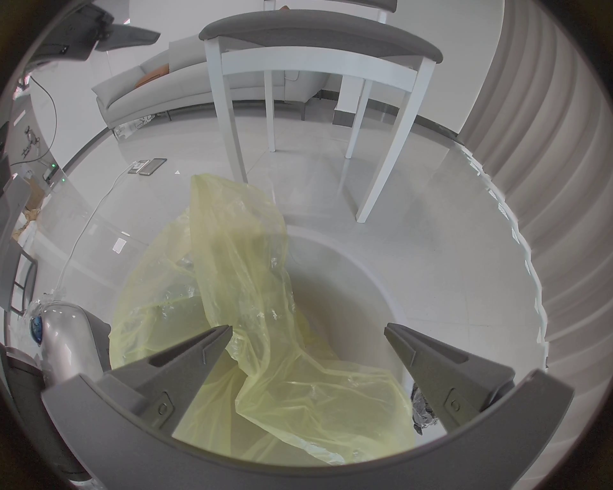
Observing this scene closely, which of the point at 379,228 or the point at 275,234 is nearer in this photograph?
the point at 275,234

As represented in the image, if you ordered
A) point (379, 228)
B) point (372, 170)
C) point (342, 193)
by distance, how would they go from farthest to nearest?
point (372, 170), point (342, 193), point (379, 228)

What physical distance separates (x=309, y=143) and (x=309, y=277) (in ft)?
2.485

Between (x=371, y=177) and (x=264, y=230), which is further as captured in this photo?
(x=371, y=177)

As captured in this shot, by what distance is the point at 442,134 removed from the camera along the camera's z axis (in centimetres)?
119.6

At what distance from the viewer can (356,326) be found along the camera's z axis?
0.166m

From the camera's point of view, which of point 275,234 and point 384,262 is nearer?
point 275,234

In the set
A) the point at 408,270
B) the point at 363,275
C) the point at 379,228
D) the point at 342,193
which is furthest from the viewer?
the point at 342,193

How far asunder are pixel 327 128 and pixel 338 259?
38.79 inches

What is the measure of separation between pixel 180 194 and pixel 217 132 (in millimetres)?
563

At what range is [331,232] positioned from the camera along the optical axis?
0.456 m

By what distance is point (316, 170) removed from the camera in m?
0.607

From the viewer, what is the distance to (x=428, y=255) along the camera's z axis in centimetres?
43.9

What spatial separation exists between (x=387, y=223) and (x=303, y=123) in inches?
32.13

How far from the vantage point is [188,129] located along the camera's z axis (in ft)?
2.772

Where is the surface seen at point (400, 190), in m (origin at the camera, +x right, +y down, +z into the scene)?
(0.370, -0.215, 0.585)

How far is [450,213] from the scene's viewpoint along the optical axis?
21.76 inches

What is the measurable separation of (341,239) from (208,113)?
4.987 ft

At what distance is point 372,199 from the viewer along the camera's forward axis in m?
0.401

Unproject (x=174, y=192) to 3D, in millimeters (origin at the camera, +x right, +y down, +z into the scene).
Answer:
(-501, -199, 509)

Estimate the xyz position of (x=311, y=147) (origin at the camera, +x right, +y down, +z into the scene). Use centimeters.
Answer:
(2.3, -45.7, 70.6)

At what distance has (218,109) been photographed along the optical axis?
0.227 m

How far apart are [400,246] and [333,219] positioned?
213 millimetres
